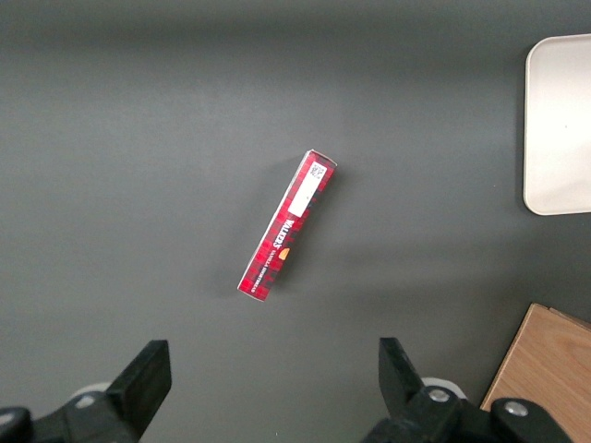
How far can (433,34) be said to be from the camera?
0.517 meters

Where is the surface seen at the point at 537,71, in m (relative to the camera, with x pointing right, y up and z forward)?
(0.355, 0.229, 0.527)

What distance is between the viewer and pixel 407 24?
0.515 meters

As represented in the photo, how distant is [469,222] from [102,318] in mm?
607

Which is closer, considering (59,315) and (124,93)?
(124,93)

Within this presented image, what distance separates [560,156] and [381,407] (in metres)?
0.510

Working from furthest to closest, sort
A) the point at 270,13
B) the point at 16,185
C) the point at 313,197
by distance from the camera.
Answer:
the point at 16,185, the point at 270,13, the point at 313,197

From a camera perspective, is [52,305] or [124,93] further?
[52,305]

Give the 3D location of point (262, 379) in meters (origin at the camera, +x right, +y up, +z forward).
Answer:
(-0.059, -0.257, 0.598)

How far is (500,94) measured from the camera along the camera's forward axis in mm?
532

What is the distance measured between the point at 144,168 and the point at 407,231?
417 millimetres

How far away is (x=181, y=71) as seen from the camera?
52.4 centimetres

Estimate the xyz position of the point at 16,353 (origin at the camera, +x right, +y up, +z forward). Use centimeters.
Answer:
(-46.4, -20.9, 58.7)

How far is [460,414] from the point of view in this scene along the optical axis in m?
0.095

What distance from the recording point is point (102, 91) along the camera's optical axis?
528mm

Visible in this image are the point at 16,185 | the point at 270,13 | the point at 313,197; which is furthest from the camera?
the point at 16,185

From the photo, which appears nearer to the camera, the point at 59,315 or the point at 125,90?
the point at 125,90

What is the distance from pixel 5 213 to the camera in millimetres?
515

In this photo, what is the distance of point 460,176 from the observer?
549mm

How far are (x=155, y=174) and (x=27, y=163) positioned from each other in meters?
0.195

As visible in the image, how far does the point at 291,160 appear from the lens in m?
0.543

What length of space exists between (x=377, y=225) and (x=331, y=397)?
30.2 centimetres

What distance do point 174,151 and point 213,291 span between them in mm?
226
